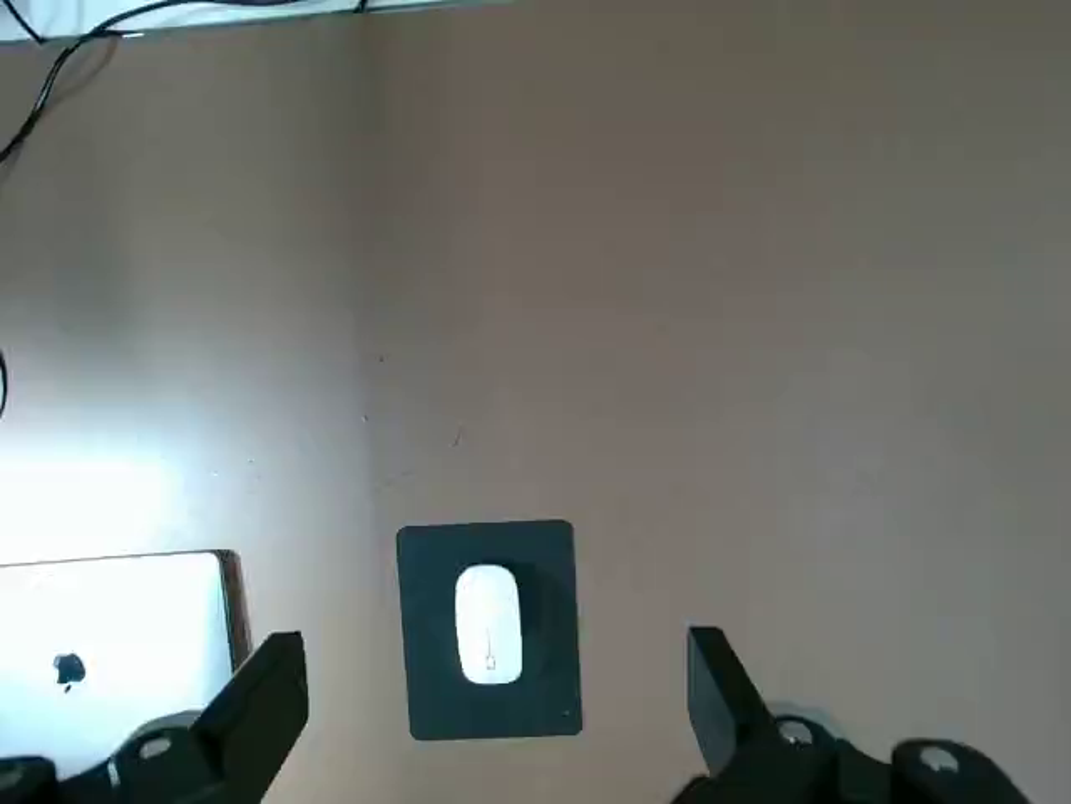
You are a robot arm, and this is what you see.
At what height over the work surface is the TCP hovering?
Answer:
approximately 43.2 cm
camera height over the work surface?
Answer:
approximately 58.3 cm
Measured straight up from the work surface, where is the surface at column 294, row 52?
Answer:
approximately 0.0 cm
